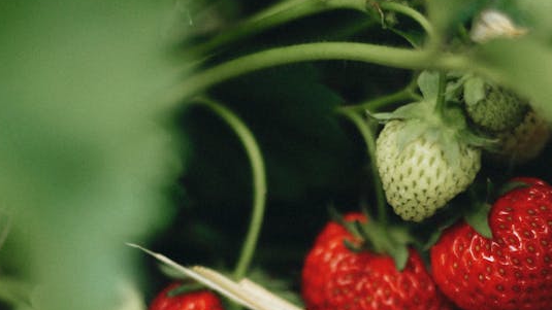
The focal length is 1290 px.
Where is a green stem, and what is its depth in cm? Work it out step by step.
Location: (305, 57)
Edge pixels: (185, 81), (430, 49)
Span in pixels = √((430 - 185)² + (81 - 49)²) = 247 px
True span ≈ 4.7 cm
Distance from the camera = focal length · true span / span in pixels = 1290 · 4.7 / 247 = 24.5 cm
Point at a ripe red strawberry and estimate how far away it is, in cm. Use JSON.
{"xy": [375, 294], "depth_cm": 28.6}
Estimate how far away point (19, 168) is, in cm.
16.7
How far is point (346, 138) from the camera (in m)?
0.30
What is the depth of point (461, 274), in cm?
27.8
